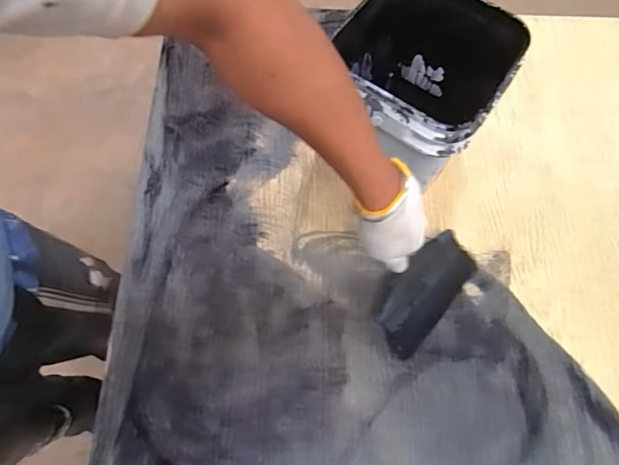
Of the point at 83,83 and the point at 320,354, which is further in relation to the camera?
the point at 83,83

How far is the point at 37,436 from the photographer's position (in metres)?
0.753

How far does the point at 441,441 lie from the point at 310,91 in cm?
44.7

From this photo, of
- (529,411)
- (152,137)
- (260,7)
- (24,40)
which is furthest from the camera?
(24,40)

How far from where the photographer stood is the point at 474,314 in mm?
598

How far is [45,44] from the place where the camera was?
59.57 inches

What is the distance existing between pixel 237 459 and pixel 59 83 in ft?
4.861

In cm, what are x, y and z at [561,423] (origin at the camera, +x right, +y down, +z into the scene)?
(31.9, 24.2, 54.3)

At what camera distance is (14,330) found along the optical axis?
525 millimetres

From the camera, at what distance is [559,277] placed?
2.037 ft

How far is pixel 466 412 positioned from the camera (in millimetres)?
550

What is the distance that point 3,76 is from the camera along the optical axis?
1481 mm

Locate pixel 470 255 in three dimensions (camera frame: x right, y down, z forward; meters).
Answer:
(0.231, 0.033, 0.615)

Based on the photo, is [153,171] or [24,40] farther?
[24,40]

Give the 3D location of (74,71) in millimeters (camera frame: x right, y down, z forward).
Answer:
(-809, -553, 1522)

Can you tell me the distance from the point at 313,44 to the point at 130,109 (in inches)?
53.36

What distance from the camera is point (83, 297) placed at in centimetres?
62.4

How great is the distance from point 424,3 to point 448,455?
0.580 meters

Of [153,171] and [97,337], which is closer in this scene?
[153,171]

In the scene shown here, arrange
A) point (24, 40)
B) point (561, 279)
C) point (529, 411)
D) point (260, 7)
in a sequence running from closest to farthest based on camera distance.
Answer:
point (260, 7) < point (529, 411) < point (561, 279) < point (24, 40)

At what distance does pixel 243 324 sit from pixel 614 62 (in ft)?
2.519

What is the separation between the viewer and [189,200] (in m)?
0.653

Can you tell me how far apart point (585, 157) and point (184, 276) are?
648 millimetres
